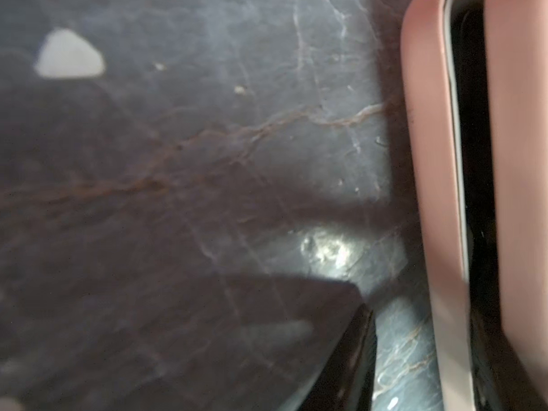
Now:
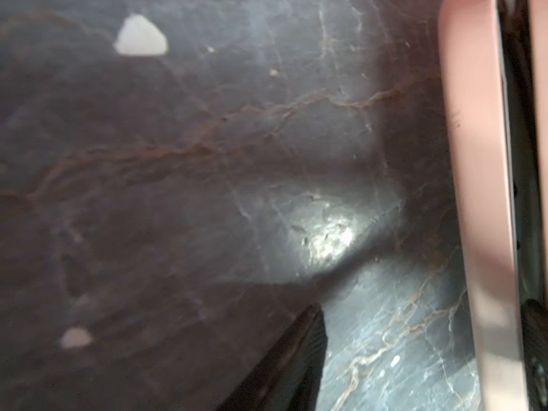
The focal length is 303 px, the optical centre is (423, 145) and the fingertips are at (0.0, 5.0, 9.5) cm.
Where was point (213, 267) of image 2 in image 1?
[172, 316]
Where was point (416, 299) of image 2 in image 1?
[417, 335]
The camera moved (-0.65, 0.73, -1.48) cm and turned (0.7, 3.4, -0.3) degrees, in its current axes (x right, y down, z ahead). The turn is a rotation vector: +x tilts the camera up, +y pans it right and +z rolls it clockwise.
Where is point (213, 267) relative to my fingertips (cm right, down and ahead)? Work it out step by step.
Match in image 1: (172, 316)
Lens distortion: small
Without the rotation = (172, 316) rotated by (-0.7, -3.4, 0.3) degrees = (137, 329)
Parallax in x = 137 − 213 = -76 px
Pixels from centre = 137 − 423 = -286 px
Depth = (focal length × move right − pixels from centre × move ahead) / parallax = (303 × (-0.65) − (-286) × (-1.48)) / (-76) = (-196.95 − 423.28) / (-76) = -620.23 / (-76) = 8.2 cm
Right of the camera ≈ -5.7 cm
Down from the camera ≈ 3.1 cm
From the fingertips = (right, down, depth) − fingertips = (-5.7, 3.1, 8.2) − (0.0, 5.0, 9.5) = (-5.7, -1.9, -1.3) cm
Would the fingertips close on that exact spot? no
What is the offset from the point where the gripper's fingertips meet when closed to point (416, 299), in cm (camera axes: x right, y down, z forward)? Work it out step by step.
Match in image 1: (417, 335)
Lens distortion: small
Without the rotation = (417, 335) rotated by (-0.7, -3.4, 0.3) degrees = (398, 341)
Parallax in y = 341 − 299 = 42 px
Pixels from centre = 341 − 145 = 196 px
Depth = (focal length × move down − pixels from centre × move ahead) / parallax = (303 × 0.73 − 196 × (-1.48)) / 42 = (221.19 − (-290.08)) / 42 = 511.27 / 42 = 12.2 cm
Right of the camera ≈ -0.3 cm
Down from the camera ≈ 5.8 cm
From the fingertips = (right, down, depth) − fingertips = (-0.3, 5.8, 12.2) − (0.0, 5.0, 9.5) = (-0.3, 0.8, 2.7) cm
Would the fingertips close on that exact spot? no
